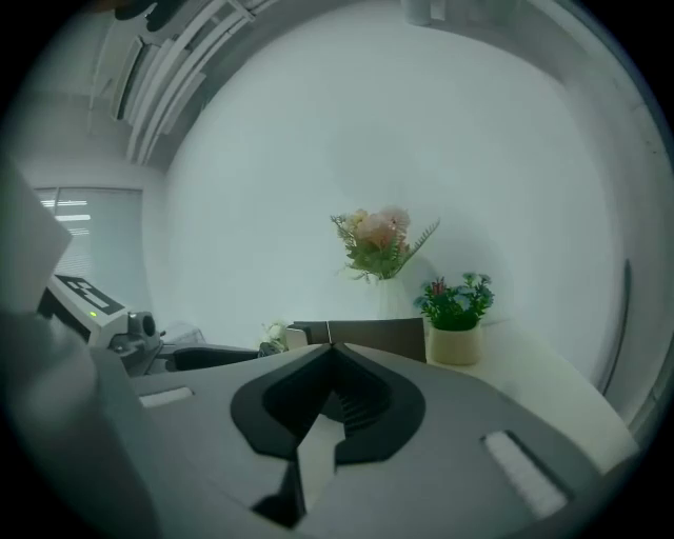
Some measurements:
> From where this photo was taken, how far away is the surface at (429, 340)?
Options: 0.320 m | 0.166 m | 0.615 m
0.320 m
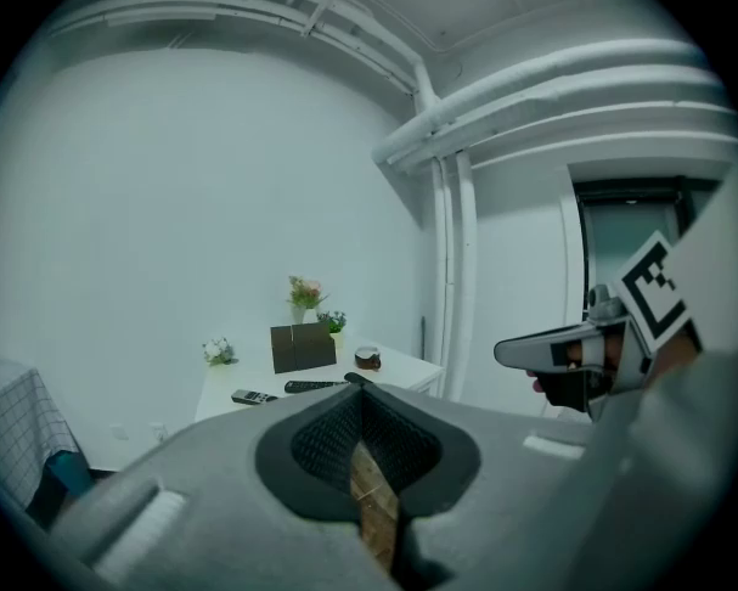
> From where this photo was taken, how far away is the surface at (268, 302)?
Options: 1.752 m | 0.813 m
0.813 m
